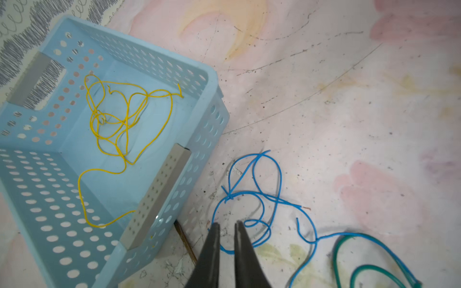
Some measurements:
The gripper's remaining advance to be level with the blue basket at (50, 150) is 18 centimetres.
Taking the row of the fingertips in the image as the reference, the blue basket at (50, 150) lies above it.
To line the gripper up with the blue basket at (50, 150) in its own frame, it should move 31 centimetres to the left and 5 centimetres down.
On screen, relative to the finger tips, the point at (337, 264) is lower.
